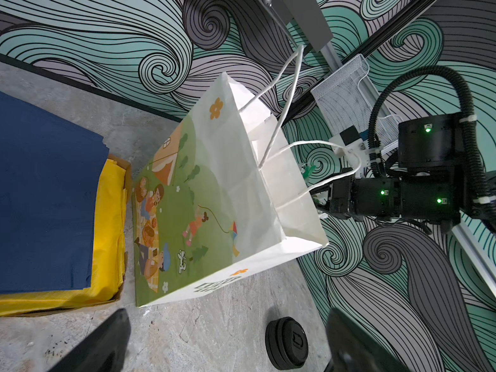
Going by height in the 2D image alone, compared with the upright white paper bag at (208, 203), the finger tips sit lower.
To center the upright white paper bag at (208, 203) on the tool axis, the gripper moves 2.1 cm to the left and 3.4 cm down.
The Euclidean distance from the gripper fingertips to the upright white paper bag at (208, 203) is 16.4 cm.
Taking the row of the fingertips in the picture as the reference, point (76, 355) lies below it.
